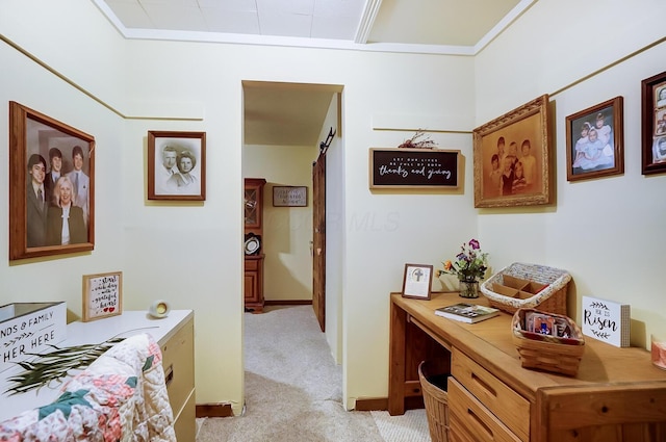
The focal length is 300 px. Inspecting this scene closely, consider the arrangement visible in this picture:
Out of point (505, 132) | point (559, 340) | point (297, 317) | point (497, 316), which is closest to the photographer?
point (559, 340)

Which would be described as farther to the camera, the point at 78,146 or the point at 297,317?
the point at 297,317

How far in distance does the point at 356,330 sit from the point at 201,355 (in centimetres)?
101

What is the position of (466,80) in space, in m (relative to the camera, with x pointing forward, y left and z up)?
(2.11, -0.93, 0.97)

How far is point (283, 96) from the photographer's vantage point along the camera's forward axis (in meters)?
2.92

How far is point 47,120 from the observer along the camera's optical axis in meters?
1.27

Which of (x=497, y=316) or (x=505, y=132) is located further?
(x=505, y=132)

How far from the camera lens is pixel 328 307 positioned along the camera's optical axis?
3.19 metres

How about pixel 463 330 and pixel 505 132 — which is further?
pixel 505 132

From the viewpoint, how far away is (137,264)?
6.30 ft

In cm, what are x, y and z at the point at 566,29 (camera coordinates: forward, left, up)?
(142, -109, 89)

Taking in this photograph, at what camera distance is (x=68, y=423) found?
53cm

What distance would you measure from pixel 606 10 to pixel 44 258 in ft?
8.38

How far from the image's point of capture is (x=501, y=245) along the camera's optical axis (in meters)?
1.87

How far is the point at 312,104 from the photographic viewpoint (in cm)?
313

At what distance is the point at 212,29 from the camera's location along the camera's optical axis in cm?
191

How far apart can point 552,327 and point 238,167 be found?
5.84 ft

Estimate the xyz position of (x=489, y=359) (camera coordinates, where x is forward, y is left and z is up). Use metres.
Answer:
(1.02, -0.53, -0.46)

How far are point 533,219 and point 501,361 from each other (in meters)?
0.92

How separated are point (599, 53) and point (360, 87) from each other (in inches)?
47.9

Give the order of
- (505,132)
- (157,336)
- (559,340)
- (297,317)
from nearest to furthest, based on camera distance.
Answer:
(559,340) < (157,336) < (505,132) < (297,317)

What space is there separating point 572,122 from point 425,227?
3.18ft

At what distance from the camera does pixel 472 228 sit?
6.92 feet
